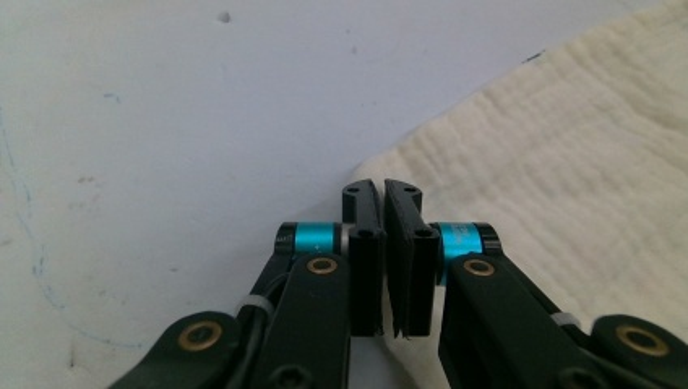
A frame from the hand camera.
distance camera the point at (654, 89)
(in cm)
about 16 cm
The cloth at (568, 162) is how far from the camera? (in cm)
about 14 cm
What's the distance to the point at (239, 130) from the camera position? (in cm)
about 13 cm
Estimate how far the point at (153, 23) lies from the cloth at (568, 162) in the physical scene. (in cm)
about 18 cm
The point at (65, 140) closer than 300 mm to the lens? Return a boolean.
true
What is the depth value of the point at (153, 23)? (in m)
about 0.15 m
